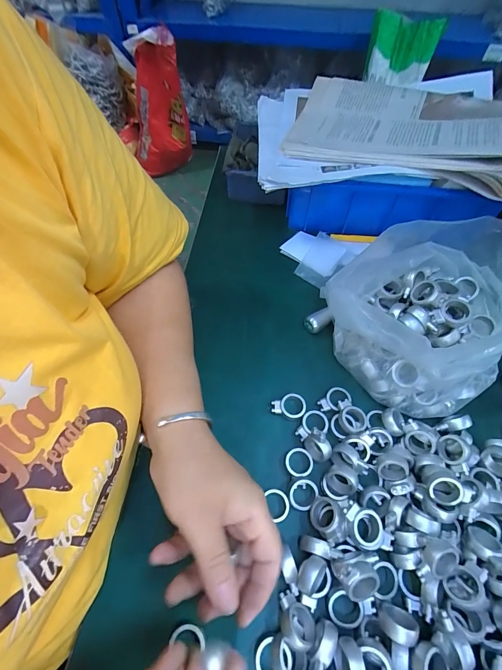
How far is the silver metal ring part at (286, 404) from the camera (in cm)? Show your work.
Opposite edges: (271, 406), (306, 406)
True span: about 3.6 cm
Span in the image = 306 - 271 = 35 px
Focal length: about 320 px
Distance = focal length * true span / span in the image = 320 * 3.6 / 35 = 32.9 cm
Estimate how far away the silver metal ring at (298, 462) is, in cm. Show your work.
Opposite edges: (298, 447), (298, 478)
True span: about 2.8 cm
Span in the image = 478 - 447 = 31 px
Distance = focal length * true span / span in the image = 320 * 2.8 / 31 = 28.9 cm
